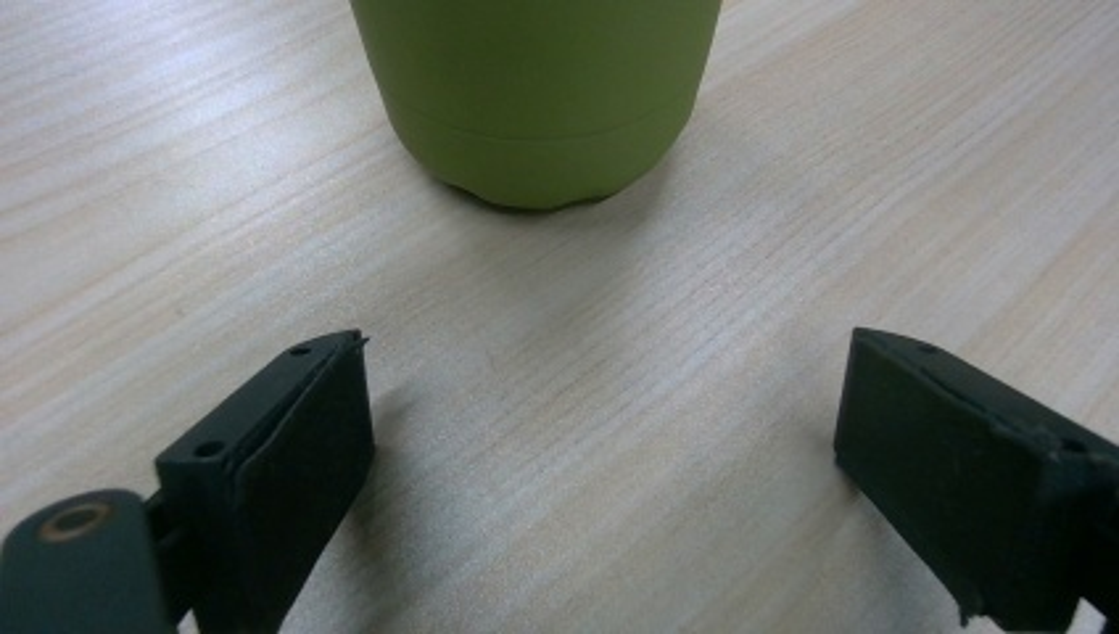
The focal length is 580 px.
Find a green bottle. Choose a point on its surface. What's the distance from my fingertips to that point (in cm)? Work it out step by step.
Where the fingertips would meet: at (608, 355), depth ≈ 11.4 cm
Green bottle: at (537, 88), depth ≈ 9.4 cm
Ahead = object depth − fingertip depth = 9.4 − 11.4 = -2.0 cm
Right of the fingertips ≈ -1.3 cm
Down from the fingertips ≈ -4.5 cm
Straight-line distance = √(ahead² + right² + down²) = √((-2.0)² + (-1.3)² + (-4.5)²) = 5.1 cm
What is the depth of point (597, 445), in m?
0.103
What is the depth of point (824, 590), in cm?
9.2
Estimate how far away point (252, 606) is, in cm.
5.7
